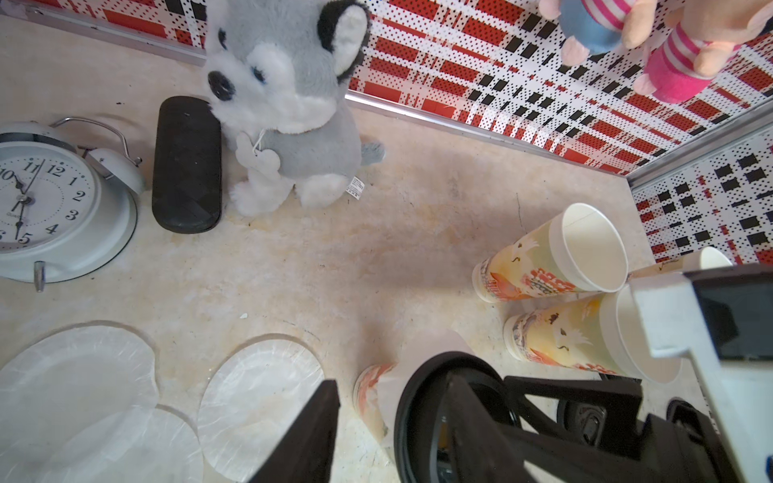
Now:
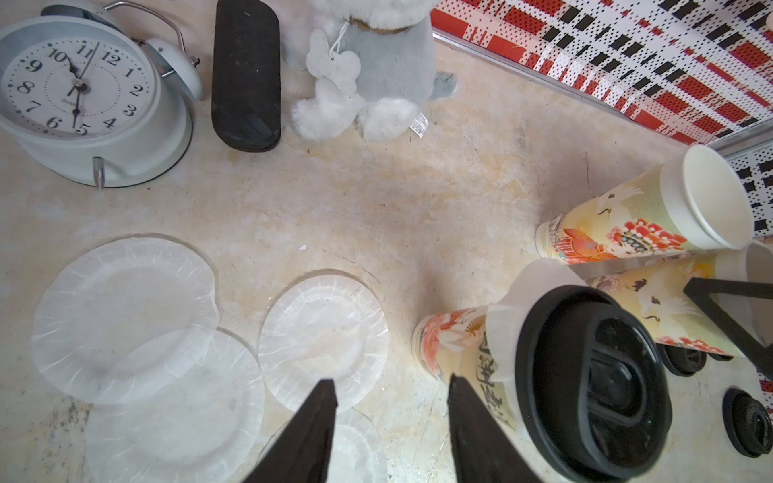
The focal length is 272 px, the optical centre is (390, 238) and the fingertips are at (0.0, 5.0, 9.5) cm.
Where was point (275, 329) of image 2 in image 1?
[215, 400]
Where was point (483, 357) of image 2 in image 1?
[380, 419]
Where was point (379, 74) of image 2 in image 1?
[300, 162]
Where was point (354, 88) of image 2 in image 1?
[278, 176]
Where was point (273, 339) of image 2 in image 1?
[213, 410]
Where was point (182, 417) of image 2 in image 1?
out of view
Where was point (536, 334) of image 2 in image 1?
[406, 403]
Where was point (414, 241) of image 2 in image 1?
[353, 296]
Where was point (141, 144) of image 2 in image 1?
[83, 242]
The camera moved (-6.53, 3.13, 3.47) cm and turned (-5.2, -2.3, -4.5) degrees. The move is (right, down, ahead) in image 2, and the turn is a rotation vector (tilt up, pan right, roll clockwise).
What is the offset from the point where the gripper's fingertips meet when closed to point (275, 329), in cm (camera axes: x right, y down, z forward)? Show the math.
Same point in image 1: (215, 400)
Lens distortion: small
With the camera's turn undone = (215, 400) rotated by (5.2, 2.3, 4.5) degrees = (227, 352)
Parallax in x = 227 − 275 = -48 px
Pixels from centre = 227 − 390 = -163 px
Depth = (focal length × move right − pixels from centre × move ahead) / parallax = (272 × (-6.53) − (-163) × 3.47) / (-48) = (-1776.16 − (-565.61)) / (-48) = -1210.55 / (-48) = 25.2 cm
Right of the camera ≈ -10.7 cm
Down from the camera ≈ 7.9 cm
From the fingertips = (right, down, depth) − fingertips = (-10.7, 7.9, 25.2) − (0.0, 5.0, 9.5) = (-10.7, 2.9, 15.7) cm
Between the fingers? no
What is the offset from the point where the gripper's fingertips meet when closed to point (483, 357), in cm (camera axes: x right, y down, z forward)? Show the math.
Same point in image 1: (380, 419)
Lens distortion: small
With the camera's turn undone = (380, 419) rotated by (5.2, 2.3, 4.5) degrees = (379, 384)
Parallax in x = 379 − 483 = -104 px
Pixels from centre = 379 − 390 = -11 px
Depth = (focal length × move right − pixels from centre × move ahead) / parallax = (272 × (-6.53) − (-11) × 3.47) / (-104) = (-1776.16 − (-38.17)) / (-104) = -1737.99 / (-104) = 16.7 cm
Right of the camera ≈ 5.7 cm
Down from the camera ≈ 6.8 cm
From the fingertips = (right, down, depth) − fingertips = (5.7, 6.8, 16.7) − (0.0, 5.0, 9.5) = (5.7, 1.8, 7.2) cm
Between the fingers? no
